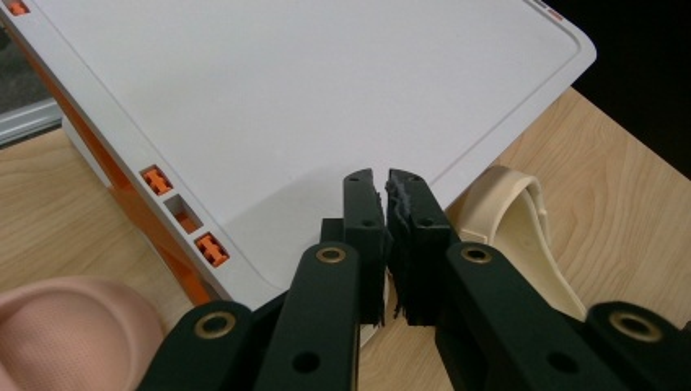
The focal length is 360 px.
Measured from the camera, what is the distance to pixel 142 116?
9.7cm

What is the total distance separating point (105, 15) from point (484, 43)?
158mm

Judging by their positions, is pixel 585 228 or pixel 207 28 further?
pixel 585 228

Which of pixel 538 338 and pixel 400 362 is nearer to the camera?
pixel 538 338

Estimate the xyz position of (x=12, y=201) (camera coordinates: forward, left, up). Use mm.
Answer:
(248, 236, -4)

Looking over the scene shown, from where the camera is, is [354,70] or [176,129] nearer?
[176,129]

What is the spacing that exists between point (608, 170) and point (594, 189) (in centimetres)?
4.9

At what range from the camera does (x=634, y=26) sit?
657mm

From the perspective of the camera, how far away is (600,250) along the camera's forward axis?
35.8 cm

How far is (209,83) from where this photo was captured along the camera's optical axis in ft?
0.363

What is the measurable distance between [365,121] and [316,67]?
0.029 m

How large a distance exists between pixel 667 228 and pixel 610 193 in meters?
0.072

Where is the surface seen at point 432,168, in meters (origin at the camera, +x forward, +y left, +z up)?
(0.114, -0.028, 0.009)

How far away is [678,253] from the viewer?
38.3 cm

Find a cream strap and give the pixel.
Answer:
[522, 212]

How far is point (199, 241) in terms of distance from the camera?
0.293ft

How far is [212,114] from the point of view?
10.3cm

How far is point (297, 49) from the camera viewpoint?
13.3cm
